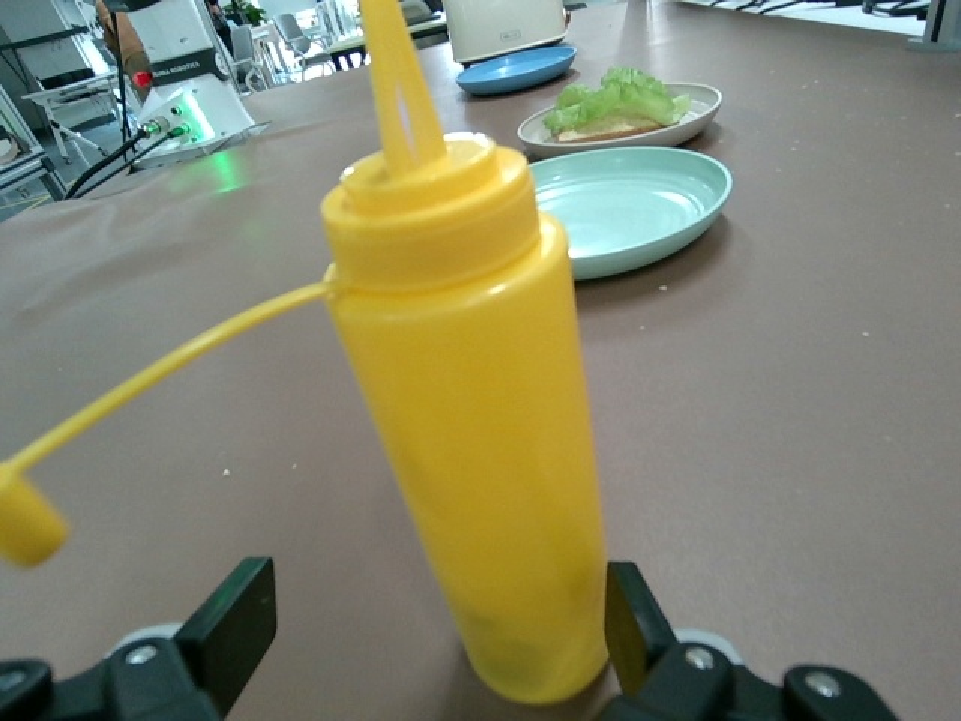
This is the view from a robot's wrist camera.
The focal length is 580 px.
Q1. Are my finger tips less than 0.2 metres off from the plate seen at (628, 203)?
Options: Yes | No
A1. No

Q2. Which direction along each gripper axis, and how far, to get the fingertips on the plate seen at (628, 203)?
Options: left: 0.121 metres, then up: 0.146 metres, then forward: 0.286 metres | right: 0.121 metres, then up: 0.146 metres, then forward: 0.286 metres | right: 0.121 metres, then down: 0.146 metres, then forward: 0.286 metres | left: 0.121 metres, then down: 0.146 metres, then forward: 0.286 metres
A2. right: 0.121 metres, then up: 0.146 metres, then forward: 0.286 metres

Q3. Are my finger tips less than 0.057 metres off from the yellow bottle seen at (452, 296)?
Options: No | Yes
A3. No

